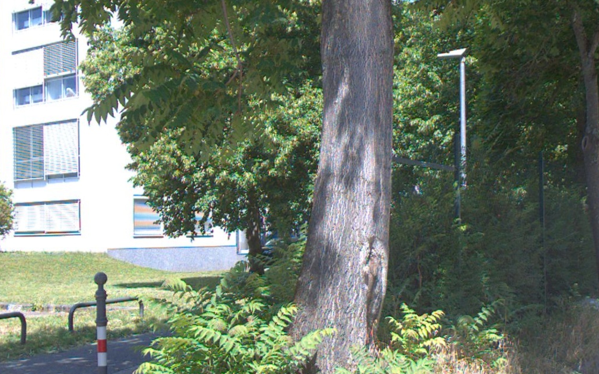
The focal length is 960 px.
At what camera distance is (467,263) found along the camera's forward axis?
8.92 m

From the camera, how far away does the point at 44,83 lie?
131 feet

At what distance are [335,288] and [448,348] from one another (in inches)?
49.7

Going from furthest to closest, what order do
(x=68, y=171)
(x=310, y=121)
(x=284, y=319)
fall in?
(x=68, y=171) → (x=310, y=121) → (x=284, y=319)

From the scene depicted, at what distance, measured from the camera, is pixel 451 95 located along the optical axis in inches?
812

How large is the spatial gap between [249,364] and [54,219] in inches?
1361

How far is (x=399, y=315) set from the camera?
7275 mm

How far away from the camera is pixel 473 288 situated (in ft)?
29.7

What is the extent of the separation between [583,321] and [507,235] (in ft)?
3.79

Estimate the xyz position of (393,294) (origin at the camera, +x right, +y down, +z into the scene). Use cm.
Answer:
(74, 80, 749)

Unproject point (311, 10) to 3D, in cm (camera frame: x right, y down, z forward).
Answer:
(9, -121, 695)

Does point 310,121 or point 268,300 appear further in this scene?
point 310,121

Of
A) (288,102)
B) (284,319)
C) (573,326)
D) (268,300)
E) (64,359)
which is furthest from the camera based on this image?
(64,359)

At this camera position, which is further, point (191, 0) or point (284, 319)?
point (191, 0)

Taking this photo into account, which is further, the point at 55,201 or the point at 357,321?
the point at 55,201

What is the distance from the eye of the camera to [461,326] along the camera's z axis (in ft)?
27.4

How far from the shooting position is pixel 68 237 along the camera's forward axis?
127ft

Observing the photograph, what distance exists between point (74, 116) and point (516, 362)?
108ft

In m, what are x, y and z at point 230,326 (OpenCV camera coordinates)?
(-0.43, 0.83, 5.88)

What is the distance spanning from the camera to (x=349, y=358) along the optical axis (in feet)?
19.4

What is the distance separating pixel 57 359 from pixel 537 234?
5.52 metres

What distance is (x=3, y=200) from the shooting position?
3702 centimetres

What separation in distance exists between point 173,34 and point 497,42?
725 cm
